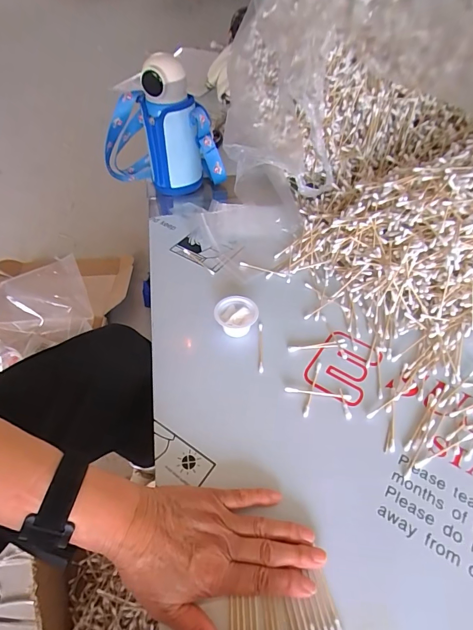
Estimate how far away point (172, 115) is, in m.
0.603
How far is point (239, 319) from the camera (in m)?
0.466
